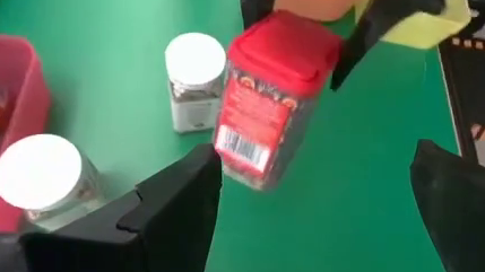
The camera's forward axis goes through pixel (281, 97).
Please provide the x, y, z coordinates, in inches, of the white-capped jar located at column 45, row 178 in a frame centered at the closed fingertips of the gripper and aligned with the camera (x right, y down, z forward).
-5.9, 1.2, 4.2
